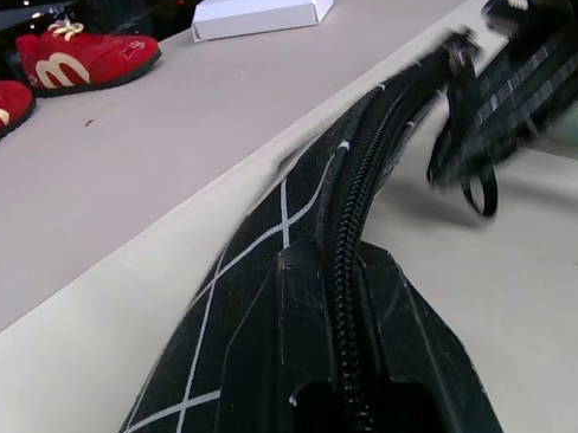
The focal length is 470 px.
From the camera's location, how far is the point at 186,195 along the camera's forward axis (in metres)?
0.295

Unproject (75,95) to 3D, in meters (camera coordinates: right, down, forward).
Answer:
(-0.251, -0.143, 0.550)

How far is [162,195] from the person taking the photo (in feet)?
0.989

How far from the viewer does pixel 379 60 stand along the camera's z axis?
0.406 metres

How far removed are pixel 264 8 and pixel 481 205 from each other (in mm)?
434

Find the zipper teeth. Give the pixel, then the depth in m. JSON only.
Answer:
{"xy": [345, 291], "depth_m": 0.074}

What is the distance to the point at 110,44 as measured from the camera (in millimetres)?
513

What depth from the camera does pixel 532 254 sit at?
190 mm

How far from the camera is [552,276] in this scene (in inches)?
7.05

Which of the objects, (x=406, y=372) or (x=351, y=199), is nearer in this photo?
(x=406, y=372)

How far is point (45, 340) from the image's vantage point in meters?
0.213

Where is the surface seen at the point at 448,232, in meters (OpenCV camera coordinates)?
(0.072, 0.007, 0.211)

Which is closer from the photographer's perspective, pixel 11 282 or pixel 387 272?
pixel 387 272

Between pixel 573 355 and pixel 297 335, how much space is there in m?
0.131

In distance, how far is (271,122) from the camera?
35.4 centimetres

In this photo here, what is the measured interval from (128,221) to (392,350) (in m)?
0.249

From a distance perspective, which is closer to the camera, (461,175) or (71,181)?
(461,175)

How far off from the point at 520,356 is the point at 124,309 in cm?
16.8
